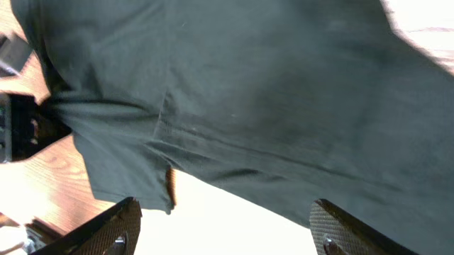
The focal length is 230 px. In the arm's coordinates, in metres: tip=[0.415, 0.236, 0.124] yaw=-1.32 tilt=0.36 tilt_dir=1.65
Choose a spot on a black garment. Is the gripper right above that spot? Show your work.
Black garment: at (270, 95)
Spot straight below the gripper: (276, 115)
Gap right in the image ≈ -0.007 m
Gap up in the image ≈ 0.018 m
Image right, in the arm's axes = (cos(yaw), sin(yaw)) = (cos(-1.32), sin(-1.32)) = (0.248, -0.969)
Image up, in the arm's axes = (-sin(yaw), cos(yaw)) = (0.969, 0.248)
Move = gap right * image right + gap up * image up = -0.007 * (0.248, -0.969) + 0.018 * (0.969, 0.248) = (0.016, 0.011) m
New position = tip + move = (0.415, 0.236) + (0.016, 0.011) = (0.431, 0.247) m
Distance to move = sqrt(0.016^2 + 0.011^2) = 0.019 m
Lined up (within 0.02 m)? 0.019 < 0.02, so yes
